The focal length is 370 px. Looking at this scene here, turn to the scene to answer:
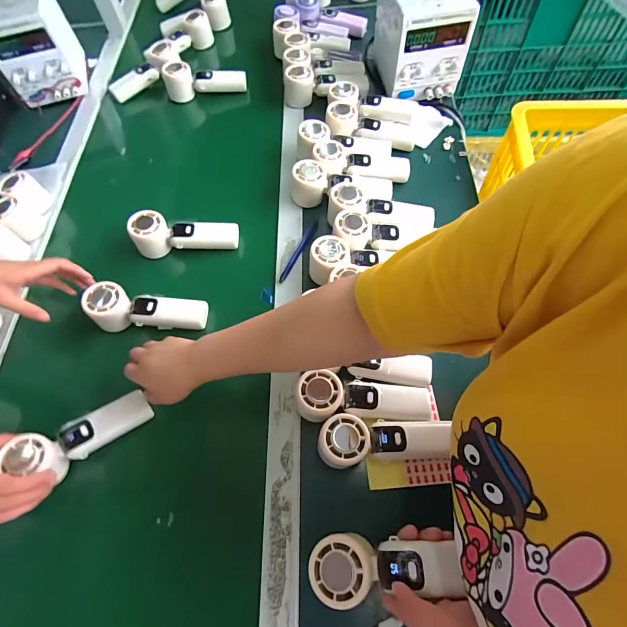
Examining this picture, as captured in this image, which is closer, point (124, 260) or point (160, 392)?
point (160, 392)

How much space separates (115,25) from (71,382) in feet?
2.84

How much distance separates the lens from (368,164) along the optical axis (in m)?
0.64

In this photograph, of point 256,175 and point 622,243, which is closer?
point 622,243

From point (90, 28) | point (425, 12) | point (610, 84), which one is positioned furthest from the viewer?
point (610, 84)

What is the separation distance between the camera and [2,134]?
0.76m

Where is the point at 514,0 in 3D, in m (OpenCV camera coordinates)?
(0.474, -0.734, 0.927)

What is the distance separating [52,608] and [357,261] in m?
0.64

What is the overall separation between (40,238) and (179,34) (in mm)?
574

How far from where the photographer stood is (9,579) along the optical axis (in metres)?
0.48

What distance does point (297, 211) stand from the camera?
63.9cm

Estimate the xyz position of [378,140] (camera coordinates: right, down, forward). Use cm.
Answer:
(11.4, -30.2, 67.4)

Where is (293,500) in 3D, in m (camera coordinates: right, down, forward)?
(-0.024, 0.222, 0.427)

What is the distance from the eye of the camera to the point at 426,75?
70.7cm

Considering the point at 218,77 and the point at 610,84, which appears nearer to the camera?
the point at 218,77

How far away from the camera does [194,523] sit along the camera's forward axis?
63.1cm

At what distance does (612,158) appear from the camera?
0.575ft

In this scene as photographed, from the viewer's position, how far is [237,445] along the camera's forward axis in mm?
703

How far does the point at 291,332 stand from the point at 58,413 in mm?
733

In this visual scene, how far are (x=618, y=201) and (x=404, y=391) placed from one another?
329 mm

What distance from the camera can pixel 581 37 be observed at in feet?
3.29

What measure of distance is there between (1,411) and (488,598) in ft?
2.16

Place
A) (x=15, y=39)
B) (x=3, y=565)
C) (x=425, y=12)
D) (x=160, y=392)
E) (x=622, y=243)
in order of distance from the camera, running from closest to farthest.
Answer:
(x=622, y=243) < (x=160, y=392) < (x=3, y=565) < (x=425, y=12) < (x=15, y=39)
